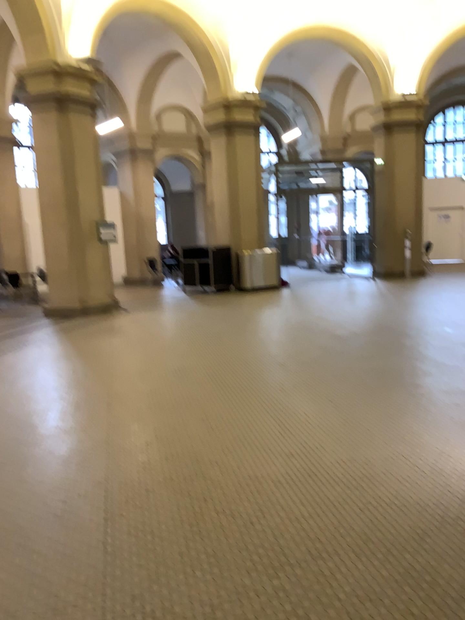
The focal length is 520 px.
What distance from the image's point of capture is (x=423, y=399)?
14.3 feet

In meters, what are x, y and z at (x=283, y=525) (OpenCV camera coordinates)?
(0.26, 1.11, 2.64)

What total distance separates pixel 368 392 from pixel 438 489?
1.70 meters

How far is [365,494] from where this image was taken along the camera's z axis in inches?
114

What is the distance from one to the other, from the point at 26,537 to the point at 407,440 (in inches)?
96.9

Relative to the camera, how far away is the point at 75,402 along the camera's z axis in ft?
15.5

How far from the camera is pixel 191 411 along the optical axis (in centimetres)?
437

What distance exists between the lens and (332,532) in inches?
101

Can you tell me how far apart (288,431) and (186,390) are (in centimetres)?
137

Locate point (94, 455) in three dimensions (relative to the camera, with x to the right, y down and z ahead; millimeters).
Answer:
(-970, 1027, 3604)

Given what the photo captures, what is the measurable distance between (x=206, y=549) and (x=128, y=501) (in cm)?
68

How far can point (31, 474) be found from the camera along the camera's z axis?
338cm

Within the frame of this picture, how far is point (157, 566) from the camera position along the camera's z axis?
7.78 feet

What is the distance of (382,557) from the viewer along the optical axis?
2.36 m

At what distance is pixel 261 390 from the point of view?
190 inches

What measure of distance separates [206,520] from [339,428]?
4.89ft

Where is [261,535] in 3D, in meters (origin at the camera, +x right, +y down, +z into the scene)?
(0.14, 1.13, 2.57)
